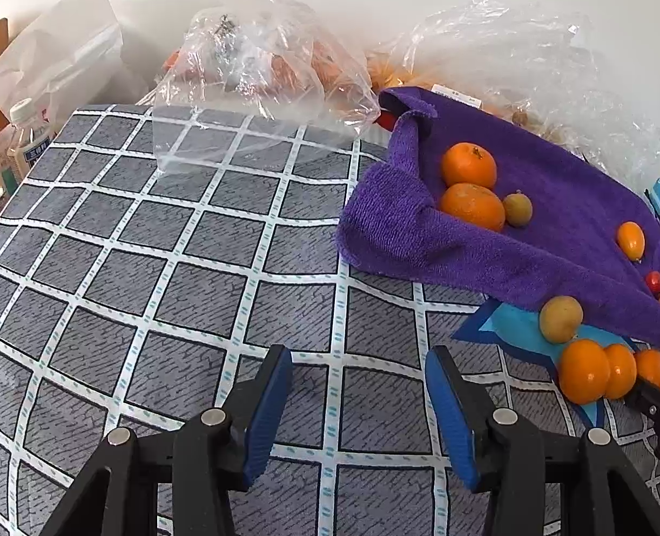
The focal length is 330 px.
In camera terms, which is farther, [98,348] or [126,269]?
[126,269]

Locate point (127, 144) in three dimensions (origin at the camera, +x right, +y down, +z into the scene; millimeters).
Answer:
(-151, -90, 201)

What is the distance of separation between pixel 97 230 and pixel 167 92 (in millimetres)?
126

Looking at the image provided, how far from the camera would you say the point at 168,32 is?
0.35 meters

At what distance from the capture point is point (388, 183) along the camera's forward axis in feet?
0.49

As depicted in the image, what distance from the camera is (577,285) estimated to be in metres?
0.15

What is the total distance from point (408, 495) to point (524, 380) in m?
0.09

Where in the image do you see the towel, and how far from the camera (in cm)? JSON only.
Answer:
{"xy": [553, 196], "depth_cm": 26.4}

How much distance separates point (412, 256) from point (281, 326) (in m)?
0.07

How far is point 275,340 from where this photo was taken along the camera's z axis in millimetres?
136

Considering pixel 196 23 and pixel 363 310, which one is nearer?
pixel 363 310

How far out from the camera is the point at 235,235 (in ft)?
0.56

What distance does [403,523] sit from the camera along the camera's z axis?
9.2cm

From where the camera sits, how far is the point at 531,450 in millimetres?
57

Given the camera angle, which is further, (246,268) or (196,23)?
(196,23)

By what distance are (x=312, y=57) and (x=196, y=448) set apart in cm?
28.7

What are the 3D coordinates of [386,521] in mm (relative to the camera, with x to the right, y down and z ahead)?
(18, 91, 92)

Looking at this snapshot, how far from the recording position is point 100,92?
0.30 metres
